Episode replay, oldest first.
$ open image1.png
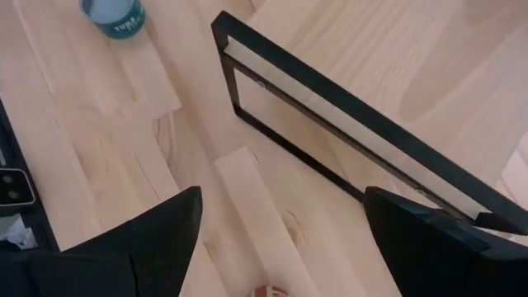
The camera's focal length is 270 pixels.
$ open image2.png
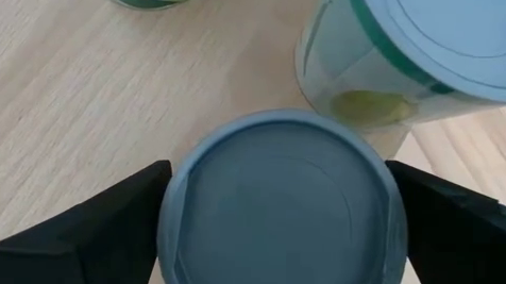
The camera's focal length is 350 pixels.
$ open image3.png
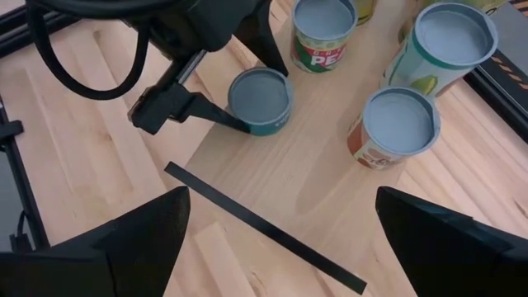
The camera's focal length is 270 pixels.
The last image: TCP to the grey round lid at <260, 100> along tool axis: 17.8 cm
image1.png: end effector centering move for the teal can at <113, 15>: 18.7 cm to the left and 9.5 cm up
